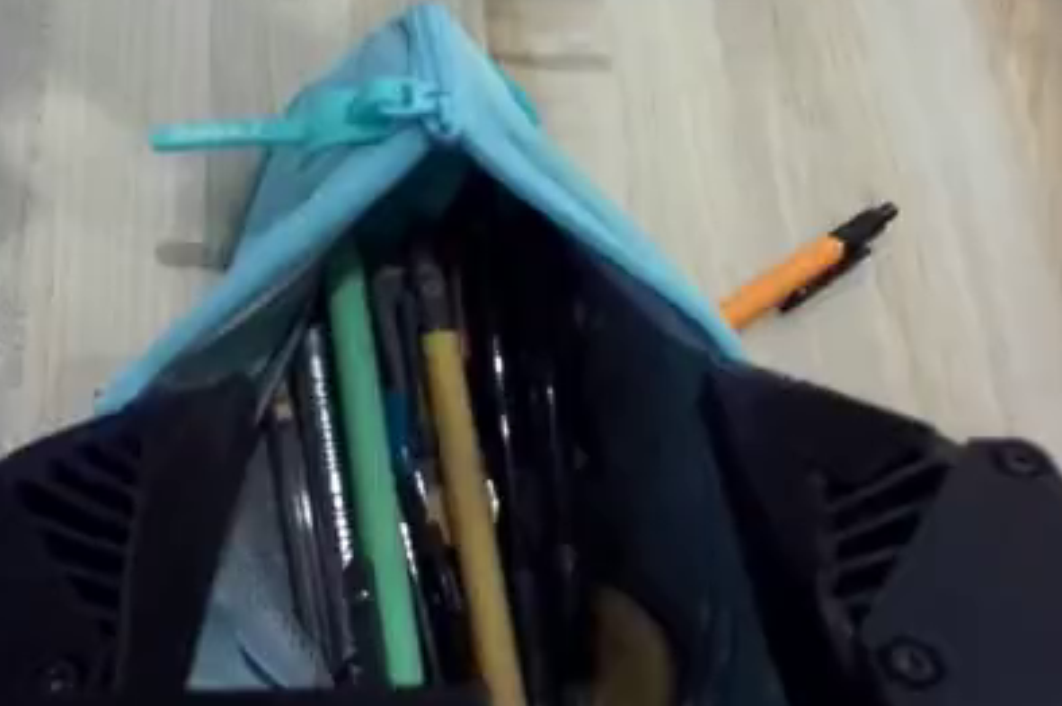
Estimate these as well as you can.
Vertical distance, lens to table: 27 centimeters
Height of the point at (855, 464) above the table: 17 centimeters
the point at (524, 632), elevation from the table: 3 centimeters
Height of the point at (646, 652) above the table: 4 centimeters
